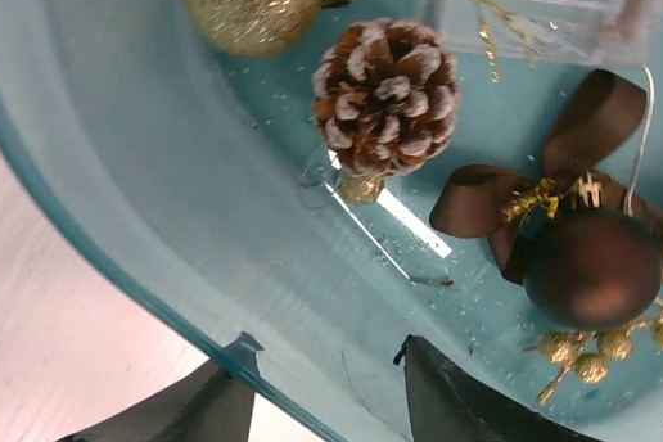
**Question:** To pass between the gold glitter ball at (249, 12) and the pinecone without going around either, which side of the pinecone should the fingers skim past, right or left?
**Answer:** Left

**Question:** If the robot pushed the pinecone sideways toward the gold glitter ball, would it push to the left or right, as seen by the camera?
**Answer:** Left

